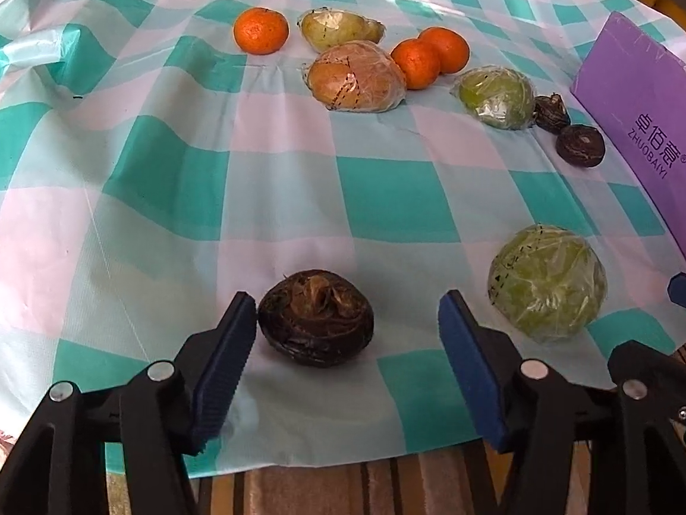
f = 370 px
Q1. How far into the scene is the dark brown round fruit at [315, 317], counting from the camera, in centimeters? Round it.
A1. 12

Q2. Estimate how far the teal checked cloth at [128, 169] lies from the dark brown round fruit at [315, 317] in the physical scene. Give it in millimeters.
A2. 98

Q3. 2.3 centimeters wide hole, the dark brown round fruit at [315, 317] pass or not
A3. no

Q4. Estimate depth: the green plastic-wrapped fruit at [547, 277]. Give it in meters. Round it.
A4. 0.14

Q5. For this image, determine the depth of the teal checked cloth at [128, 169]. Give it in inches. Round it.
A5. 5

